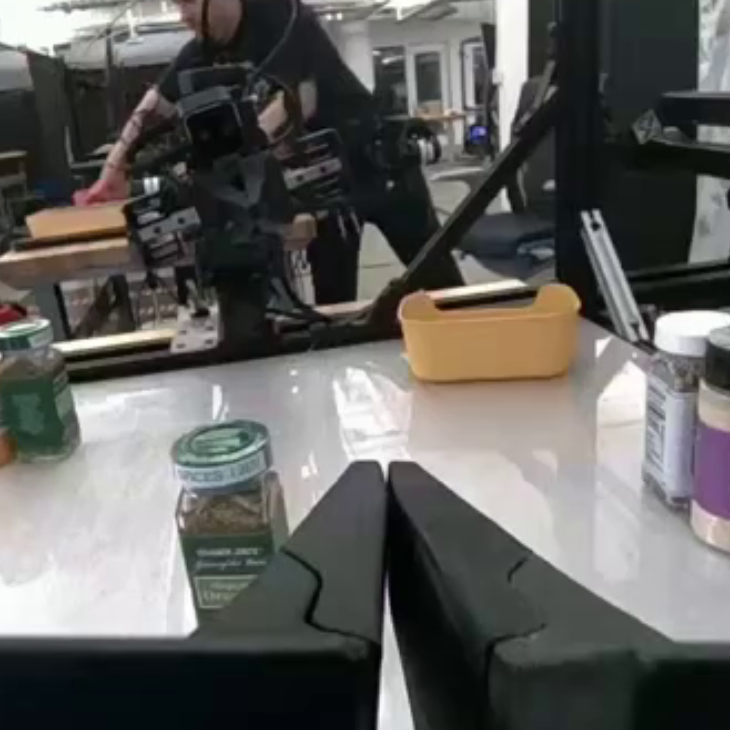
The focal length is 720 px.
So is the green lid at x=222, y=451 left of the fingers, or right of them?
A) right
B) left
B) left
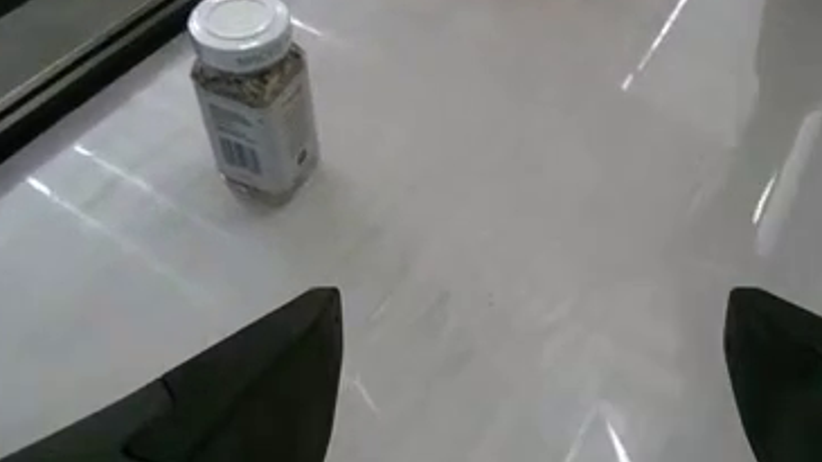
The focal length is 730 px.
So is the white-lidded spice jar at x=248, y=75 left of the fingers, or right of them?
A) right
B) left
B) left
